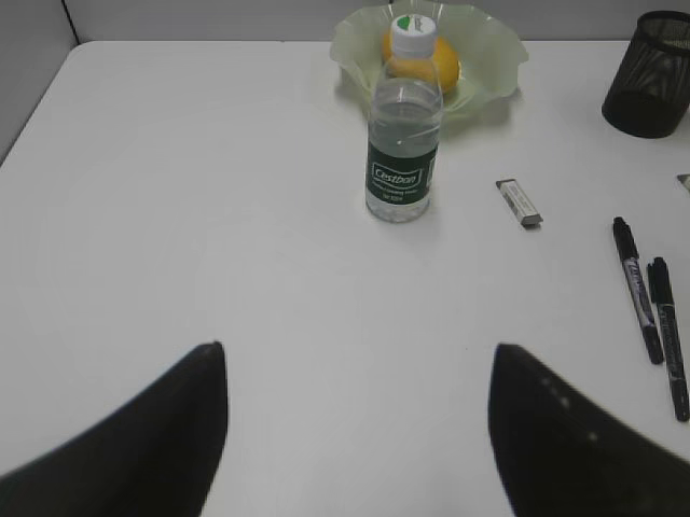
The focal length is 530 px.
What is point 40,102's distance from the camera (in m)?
0.586

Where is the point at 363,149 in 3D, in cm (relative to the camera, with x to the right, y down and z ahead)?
(1.9, -9.4, 54.5)

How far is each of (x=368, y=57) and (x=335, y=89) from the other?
2.18 inches

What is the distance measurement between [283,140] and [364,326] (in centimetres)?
23.9

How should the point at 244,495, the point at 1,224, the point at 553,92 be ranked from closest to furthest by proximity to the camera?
1. the point at 244,495
2. the point at 1,224
3. the point at 553,92

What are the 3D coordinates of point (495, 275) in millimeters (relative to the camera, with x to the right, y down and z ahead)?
(124, 29, 439)

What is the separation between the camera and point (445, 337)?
400 mm

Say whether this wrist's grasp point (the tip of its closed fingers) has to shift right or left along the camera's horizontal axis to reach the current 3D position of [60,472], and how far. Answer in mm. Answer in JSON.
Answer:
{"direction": "left", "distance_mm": 40}

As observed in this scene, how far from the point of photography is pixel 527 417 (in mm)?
97

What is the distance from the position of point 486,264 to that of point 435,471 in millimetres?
179

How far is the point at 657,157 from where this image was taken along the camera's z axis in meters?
0.541

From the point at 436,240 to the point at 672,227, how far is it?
0.698 ft

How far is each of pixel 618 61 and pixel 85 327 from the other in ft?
2.159

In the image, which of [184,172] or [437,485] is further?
[184,172]

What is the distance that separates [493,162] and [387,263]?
17.4 cm

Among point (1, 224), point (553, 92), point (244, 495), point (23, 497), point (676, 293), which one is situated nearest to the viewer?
point (23, 497)

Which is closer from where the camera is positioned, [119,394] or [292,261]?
[119,394]

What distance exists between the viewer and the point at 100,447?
77 mm

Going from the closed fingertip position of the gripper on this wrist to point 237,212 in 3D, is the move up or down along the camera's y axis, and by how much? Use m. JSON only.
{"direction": "up", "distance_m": 0.061}

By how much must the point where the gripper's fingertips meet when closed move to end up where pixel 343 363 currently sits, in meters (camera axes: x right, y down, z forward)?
(-0.004, 0.054, 0.264)

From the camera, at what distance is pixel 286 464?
33.7cm

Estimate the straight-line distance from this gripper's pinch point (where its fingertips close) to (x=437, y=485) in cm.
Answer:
24.6

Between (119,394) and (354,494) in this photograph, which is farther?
(119,394)

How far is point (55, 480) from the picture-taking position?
2.69 inches

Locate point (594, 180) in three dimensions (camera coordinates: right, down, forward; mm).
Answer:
(242, -58, 517)

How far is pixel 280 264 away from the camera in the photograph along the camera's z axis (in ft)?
1.456

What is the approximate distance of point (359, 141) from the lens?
0.553 meters
